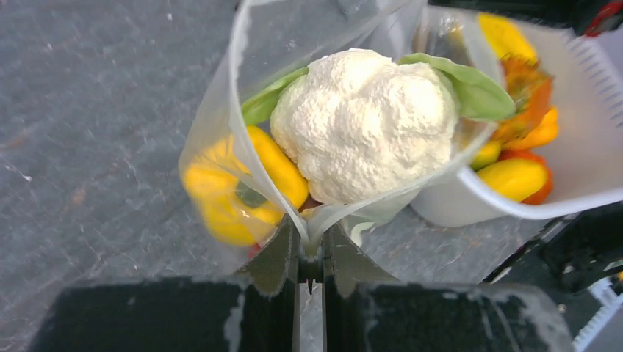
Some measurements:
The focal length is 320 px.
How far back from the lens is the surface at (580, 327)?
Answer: 407 millimetres
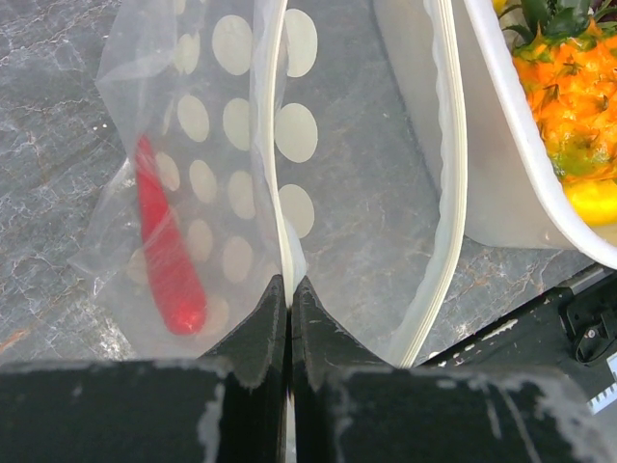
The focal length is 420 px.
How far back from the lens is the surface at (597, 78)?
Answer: 258 millimetres
